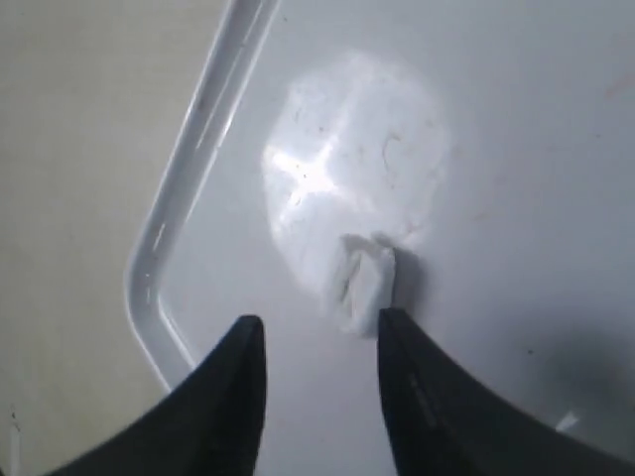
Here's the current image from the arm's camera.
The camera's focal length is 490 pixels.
<question>What is the distance between the camera and point x=513, y=22?
[A] 0.274 m [B] 0.129 m</question>
<answer>B</answer>
<question>In this picture, how far from the camera is point x=232, y=246?
[A] 0.135 m [B] 0.210 m</question>
<answer>B</answer>
<question>Point x=252, y=90 from point x=280, y=378, distance?
[A] 0.057 m [B] 0.115 m</question>
<answer>B</answer>
<question>what depth is point x=252, y=90 at
[A] 0.046 m [B] 0.096 m [C] 0.198 m</question>
<answer>C</answer>
<question>Hey, which is nearer the camera, point x=127, y=79 or point x=280, y=378?
[A] point x=280, y=378 [B] point x=127, y=79</question>
<answer>A</answer>
<question>Would point x=362, y=298 be farther from the viewpoint than point x=53, y=243?
[A] Yes [B] No</question>
<answer>B</answer>
